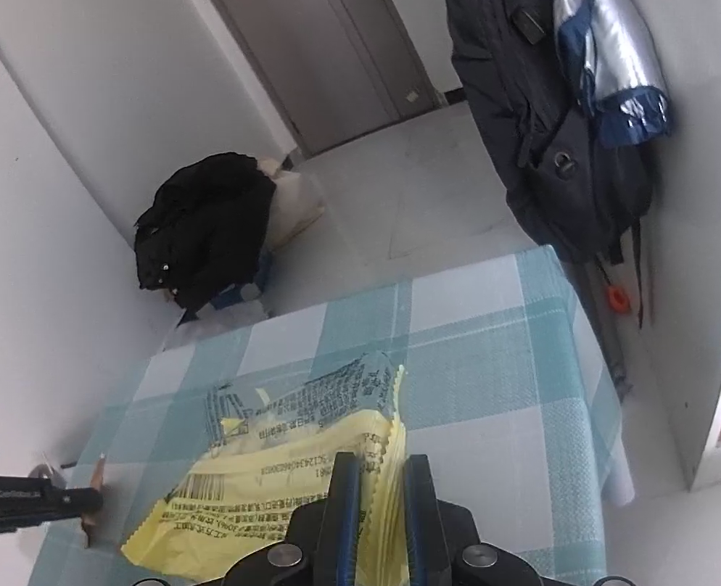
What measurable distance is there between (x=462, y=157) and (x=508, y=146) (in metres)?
1.25

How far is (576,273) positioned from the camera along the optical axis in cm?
83.7

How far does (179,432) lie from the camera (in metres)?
0.32

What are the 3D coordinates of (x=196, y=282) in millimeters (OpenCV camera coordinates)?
(-441, -36, 1153)

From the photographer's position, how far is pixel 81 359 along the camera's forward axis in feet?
3.40

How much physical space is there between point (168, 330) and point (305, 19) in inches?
70.00

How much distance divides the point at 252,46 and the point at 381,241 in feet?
5.45

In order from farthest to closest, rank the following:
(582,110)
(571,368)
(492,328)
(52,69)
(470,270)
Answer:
(52,69)
(582,110)
(470,270)
(492,328)
(571,368)

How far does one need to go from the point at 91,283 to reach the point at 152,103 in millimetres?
866

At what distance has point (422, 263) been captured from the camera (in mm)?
1146

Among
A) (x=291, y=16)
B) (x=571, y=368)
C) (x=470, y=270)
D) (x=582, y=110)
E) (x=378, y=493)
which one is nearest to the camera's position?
(x=378, y=493)

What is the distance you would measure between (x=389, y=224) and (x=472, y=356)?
1198 mm

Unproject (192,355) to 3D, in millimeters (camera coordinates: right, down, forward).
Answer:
(-158, 55, 397)

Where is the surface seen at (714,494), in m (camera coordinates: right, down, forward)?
(0.468, 0.250, 0.404)

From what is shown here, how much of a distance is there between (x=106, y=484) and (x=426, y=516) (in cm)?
34.8

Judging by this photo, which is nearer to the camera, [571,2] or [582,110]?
[571,2]

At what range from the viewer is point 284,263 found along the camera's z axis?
155.5 cm

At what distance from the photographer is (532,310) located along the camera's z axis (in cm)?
24.5

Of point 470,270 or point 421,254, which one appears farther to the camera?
point 421,254

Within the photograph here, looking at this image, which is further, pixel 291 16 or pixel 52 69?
pixel 291 16

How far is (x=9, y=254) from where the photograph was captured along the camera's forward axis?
2.934 feet

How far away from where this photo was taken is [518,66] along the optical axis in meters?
0.35

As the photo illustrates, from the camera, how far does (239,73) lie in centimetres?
226.2
